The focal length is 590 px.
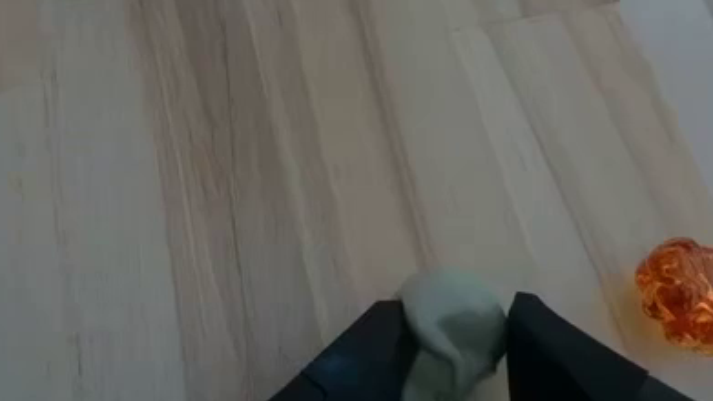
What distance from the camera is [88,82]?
13.5 centimetres

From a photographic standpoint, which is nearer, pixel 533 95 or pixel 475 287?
pixel 475 287

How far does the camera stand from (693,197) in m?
0.131

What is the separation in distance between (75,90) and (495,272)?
0.099 metres

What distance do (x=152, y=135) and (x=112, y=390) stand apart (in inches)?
2.08

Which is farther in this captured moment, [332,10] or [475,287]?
[332,10]

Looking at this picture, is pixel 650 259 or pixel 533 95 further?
pixel 533 95

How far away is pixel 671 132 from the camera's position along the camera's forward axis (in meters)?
0.137

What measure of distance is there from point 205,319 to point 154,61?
0.198ft

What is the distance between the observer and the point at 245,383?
4.45 inches

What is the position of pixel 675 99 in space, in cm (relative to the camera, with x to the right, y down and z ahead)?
(7.7, -2.4, 14.1)

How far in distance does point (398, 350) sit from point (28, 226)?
0.080 meters

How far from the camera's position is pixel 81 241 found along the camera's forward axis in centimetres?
12.2

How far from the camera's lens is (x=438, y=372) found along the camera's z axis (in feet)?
0.346

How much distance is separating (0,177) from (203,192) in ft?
0.135

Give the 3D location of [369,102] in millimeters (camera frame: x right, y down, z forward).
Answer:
(3, -22, 136)

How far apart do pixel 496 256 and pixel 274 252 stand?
0.046m

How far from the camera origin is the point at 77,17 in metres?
0.141

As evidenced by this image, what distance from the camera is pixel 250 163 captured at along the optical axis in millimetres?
130

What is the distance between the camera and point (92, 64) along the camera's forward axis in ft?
0.448

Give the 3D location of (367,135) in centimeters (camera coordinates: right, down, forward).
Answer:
(0.3, -1.4, 13.3)
